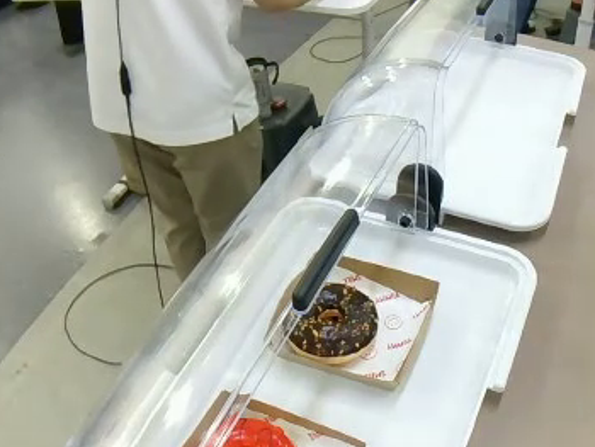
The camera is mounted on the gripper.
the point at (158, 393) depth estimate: 392 millimetres
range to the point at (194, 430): 376 millimetres
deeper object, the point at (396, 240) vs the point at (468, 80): the point at (468, 80)
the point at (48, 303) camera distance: 1885 millimetres
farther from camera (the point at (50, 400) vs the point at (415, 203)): the point at (50, 400)
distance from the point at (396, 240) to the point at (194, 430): 364 millimetres
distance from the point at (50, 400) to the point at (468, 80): 1387 millimetres
